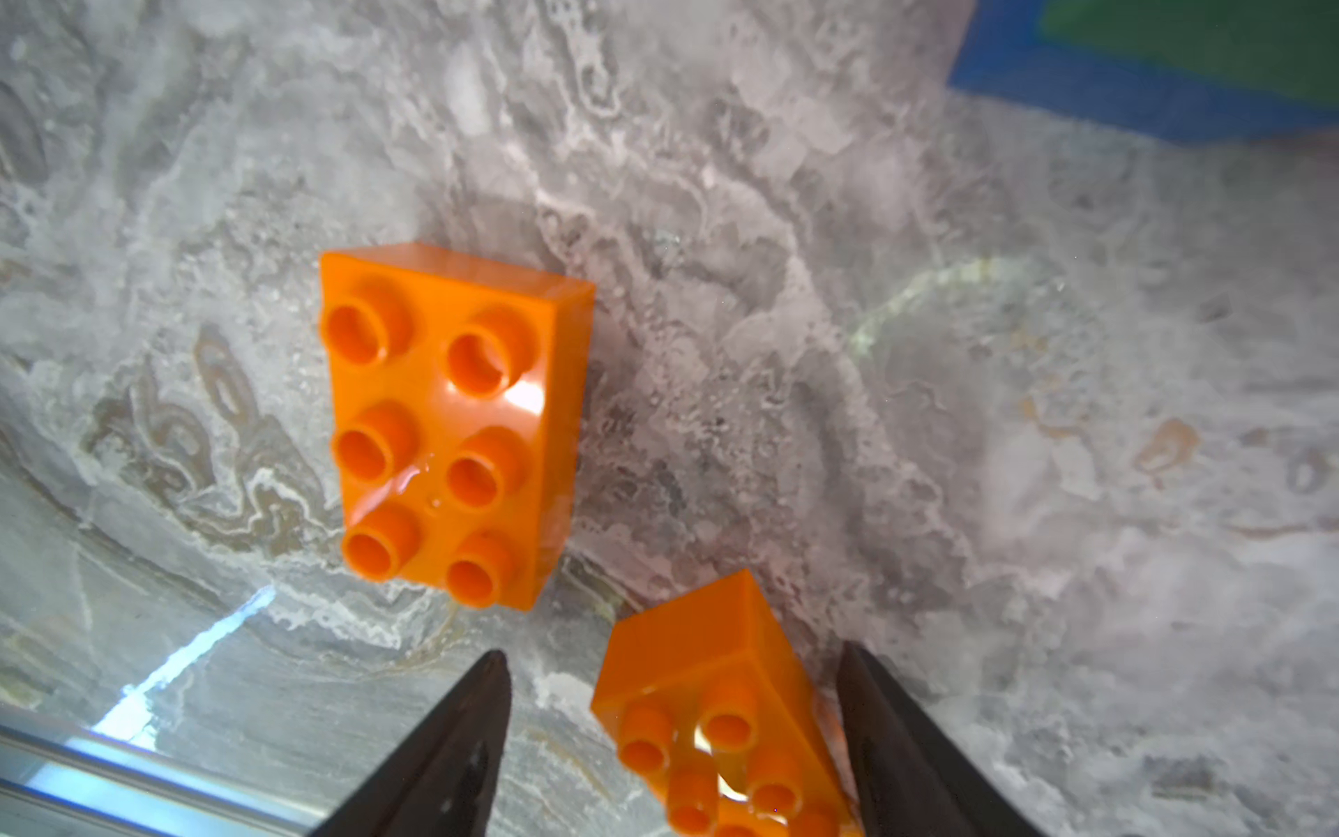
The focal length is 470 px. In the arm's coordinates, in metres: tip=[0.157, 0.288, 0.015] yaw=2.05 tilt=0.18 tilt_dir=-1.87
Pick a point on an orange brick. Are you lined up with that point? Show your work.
Orange brick: at (713, 696)
Spot straight below the gripper: (673, 678)
Offset right in the image ~ 0.009 m
Offset up in the image ~ 0.015 m, ignoring height (the point only appears below the landing spot because of the viewpoint)
Image right, in the arm's axes = (cos(yaw), sin(yaw)) = (cos(2.05), sin(2.05)) = (-0.461, 0.887)
Image up, in the arm's axes = (-sin(yaw), cos(yaw)) = (-0.887, -0.461)
Move = offset right * image right + offset up * image up = 0.009 * (-0.461, 0.887) + 0.015 * (-0.887, -0.461) = (-0.017, 0.001) m
Goal = tip + move = (0.157, 0.288) + (-0.017, 0.001) = (0.140, 0.289) m
Length of the move = sqrt((-0.017)**2 + 0.001**2) = 0.017 m
Lined up (within 0.02 m)? 0.017 < 0.02, so yes
